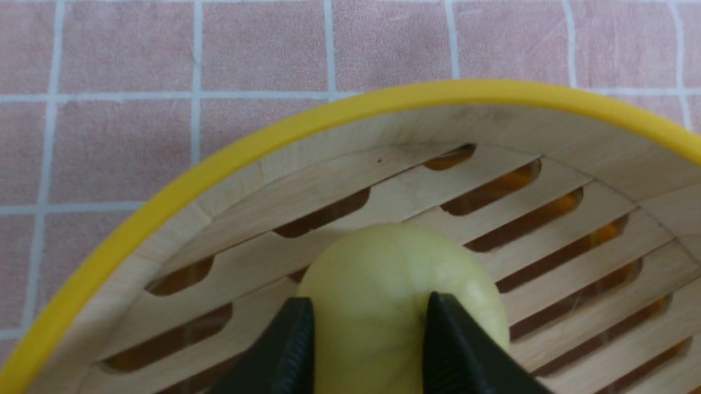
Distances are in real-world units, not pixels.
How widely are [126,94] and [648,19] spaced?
0.218 meters

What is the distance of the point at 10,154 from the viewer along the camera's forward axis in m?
0.172

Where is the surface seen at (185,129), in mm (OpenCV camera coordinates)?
(-61, -27, 180)

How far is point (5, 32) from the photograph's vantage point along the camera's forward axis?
0.182 metres

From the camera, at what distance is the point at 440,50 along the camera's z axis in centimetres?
20.0

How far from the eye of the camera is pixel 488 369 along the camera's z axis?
0.269 ft

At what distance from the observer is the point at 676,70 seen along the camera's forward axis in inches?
8.40

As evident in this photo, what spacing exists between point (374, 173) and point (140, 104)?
0.300ft

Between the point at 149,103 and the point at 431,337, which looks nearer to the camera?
the point at 431,337

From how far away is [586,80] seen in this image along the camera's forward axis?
20.5cm

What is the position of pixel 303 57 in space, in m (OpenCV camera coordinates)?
(-0.019, -0.056, 0.191)

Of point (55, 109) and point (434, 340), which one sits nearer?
point (434, 340)

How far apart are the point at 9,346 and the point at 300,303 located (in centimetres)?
11.2

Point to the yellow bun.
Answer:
[394, 257]

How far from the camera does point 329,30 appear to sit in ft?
0.641

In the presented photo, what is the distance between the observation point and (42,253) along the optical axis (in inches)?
6.53

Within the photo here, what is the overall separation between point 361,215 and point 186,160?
0.228 feet
